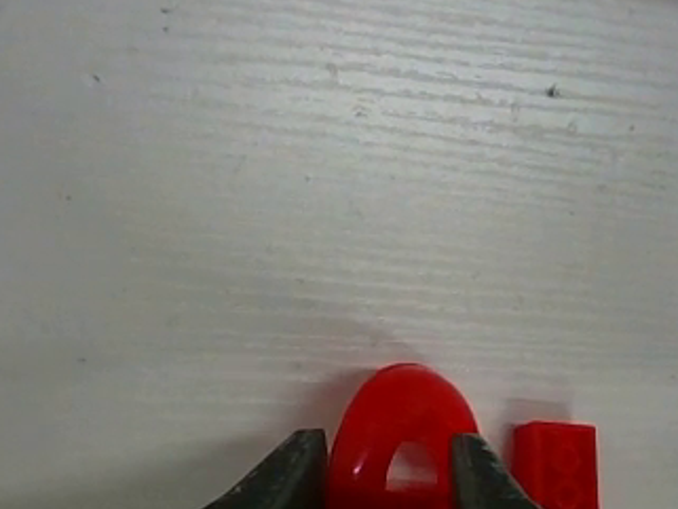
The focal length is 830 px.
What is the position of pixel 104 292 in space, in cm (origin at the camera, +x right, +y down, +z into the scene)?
(-4.3, 0.7, 16.0)

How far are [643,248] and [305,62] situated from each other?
3.43 inches

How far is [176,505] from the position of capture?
16.3 cm

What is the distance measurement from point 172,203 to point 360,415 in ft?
0.176

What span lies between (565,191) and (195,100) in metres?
0.081

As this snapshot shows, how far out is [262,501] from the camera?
4.14 inches

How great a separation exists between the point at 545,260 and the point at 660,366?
40 millimetres

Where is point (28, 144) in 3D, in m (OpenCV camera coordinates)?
(-0.055, -0.019, 0.157)

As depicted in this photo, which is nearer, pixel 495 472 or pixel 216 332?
pixel 495 472

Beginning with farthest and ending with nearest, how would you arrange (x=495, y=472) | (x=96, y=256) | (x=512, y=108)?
(x=512, y=108)
(x=96, y=256)
(x=495, y=472)

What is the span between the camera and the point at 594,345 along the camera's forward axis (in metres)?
0.186

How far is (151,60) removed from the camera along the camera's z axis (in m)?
0.162

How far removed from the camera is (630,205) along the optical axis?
0.187 metres

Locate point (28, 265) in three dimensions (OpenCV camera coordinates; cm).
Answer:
(-5.6, 0.2, 15.7)

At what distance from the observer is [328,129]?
6.69 inches

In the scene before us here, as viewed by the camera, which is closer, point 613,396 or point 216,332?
point 216,332

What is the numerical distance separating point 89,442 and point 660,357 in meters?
0.128

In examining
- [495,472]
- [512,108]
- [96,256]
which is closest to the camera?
[495,472]

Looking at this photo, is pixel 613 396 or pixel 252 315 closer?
pixel 252 315

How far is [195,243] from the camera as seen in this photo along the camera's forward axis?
164mm

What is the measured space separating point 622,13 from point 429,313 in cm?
8.0

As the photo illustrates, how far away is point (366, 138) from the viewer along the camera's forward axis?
172 mm

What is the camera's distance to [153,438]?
162 millimetres
